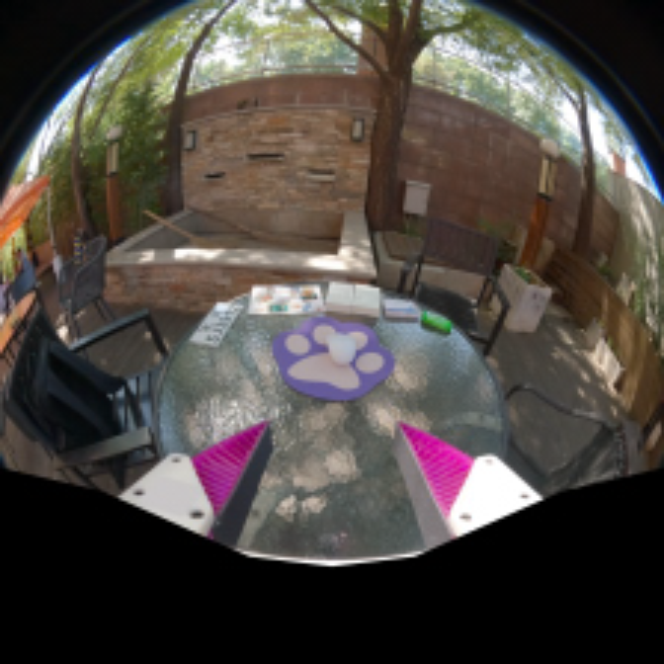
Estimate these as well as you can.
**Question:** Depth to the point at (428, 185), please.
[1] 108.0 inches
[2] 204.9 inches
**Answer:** [1] 108.0 inches

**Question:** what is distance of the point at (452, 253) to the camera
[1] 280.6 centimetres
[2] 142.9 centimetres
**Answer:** [2] 142.9 centimetres

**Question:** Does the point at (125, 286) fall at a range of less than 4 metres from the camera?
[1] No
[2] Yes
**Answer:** [2] Yes

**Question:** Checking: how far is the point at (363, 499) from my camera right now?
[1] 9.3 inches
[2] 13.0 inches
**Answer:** [2] 13.0 inches

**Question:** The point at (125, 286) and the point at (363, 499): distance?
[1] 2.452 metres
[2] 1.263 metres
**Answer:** [1] 2.452 metres

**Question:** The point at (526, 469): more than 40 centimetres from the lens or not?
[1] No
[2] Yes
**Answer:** [2] Yes

